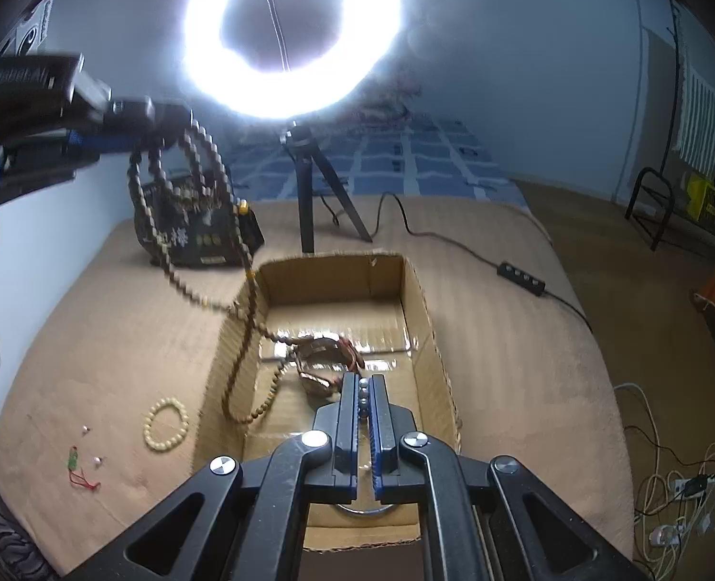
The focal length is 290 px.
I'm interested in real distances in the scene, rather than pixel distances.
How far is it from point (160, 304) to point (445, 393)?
1.326 feet

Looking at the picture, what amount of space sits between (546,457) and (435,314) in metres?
0.197

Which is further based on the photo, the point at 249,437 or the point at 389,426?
the point at 249,437

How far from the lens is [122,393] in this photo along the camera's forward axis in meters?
0.258

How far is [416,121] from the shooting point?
1.195 m

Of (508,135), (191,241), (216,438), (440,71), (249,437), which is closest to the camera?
(216,438)

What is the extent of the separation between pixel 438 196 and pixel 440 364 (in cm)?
45.3

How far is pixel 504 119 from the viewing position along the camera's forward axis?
1.242 metres

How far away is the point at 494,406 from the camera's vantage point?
0.234m

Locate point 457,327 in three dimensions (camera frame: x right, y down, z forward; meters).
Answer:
(0.109, 0.039, 0.308)

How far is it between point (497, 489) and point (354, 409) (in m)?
0.054

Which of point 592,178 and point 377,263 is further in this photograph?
point 592,178

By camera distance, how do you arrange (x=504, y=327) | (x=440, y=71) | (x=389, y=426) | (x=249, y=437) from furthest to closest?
(x=440, y=71)
(x=504, y=327)
(x=249, y=437)
(x=389, y=426)

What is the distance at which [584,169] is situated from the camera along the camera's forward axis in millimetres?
1289

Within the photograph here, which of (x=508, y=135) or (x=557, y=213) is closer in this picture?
(x=557, y=213)

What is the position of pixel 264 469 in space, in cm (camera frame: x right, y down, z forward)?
(-2.5, 4.7, 6.4)

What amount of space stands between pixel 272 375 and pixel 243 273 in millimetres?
195

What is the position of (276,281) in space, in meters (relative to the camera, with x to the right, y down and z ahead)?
(-0.090, -0.011, 0.321)

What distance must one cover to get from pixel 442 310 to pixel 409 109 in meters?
0.912

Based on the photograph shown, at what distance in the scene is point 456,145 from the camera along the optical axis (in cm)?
90.1

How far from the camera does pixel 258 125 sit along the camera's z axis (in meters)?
0.988

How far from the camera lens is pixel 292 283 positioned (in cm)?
32.5

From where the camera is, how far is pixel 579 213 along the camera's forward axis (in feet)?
3.934
